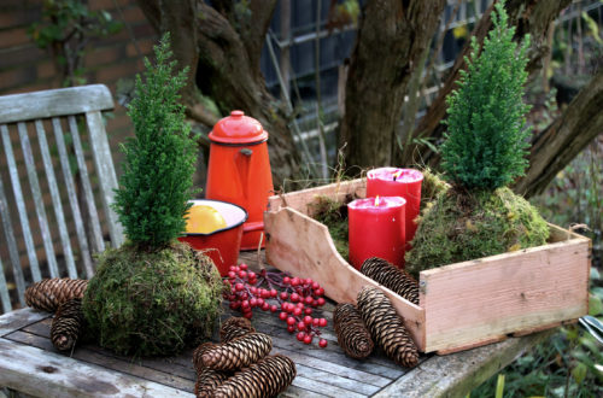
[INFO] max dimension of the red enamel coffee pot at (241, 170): 22 cm
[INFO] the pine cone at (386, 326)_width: 4 cm
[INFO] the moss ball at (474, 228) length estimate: 17 cm
